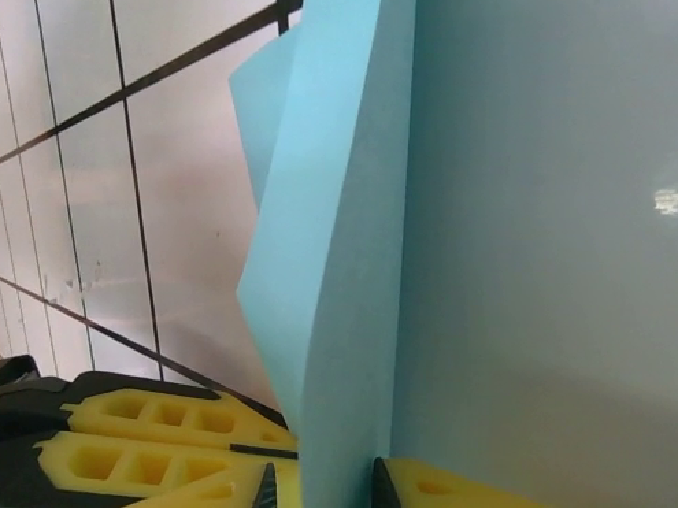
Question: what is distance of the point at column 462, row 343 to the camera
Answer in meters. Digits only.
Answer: 0.095

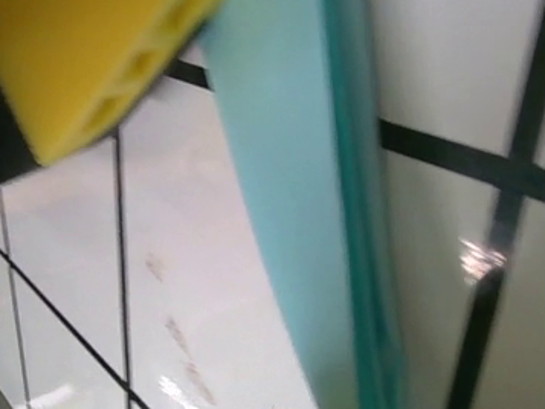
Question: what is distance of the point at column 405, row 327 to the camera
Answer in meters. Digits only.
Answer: 0.092

